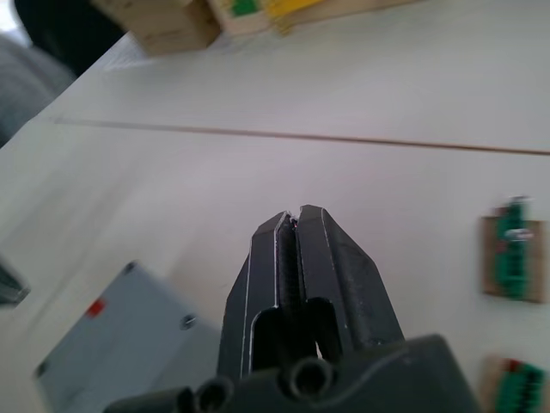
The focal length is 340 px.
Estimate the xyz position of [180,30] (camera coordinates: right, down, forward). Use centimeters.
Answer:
(-14.0, -25.9, 49.7)

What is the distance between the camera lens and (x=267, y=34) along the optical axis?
1.425 ft

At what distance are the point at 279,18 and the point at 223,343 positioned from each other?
0.434 meters

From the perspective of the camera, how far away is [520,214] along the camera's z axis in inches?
7.15

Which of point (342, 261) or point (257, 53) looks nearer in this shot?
point (342, 261)

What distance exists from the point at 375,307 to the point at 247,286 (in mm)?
25

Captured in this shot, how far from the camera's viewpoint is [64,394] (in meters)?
0.153

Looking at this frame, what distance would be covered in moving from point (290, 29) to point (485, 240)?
0.353 meters

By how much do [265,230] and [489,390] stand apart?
133 mm

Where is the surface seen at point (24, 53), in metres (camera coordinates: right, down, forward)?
(-0.634, -0.382, 0.843)

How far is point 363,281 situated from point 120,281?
0.161 metres

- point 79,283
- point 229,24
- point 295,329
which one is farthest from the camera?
point 229,24

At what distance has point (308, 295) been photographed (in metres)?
0.064

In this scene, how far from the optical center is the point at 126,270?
191 mm

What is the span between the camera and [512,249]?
0.172 meters

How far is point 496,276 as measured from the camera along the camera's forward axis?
0.551 feet

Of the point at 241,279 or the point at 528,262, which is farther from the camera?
the point at 528,262

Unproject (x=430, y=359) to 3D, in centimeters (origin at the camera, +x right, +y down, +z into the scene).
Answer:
(2.2, 2.2, 4.7)

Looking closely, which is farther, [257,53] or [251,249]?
[257,53]

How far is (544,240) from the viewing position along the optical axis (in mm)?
173

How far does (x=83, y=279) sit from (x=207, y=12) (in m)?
0.397

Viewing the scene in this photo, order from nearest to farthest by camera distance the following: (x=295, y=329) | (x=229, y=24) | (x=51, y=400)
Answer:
1. (x=295, y=329)
2. (x=51, y=400)
3. (x=229, y=24)

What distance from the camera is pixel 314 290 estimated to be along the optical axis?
6.4 cm
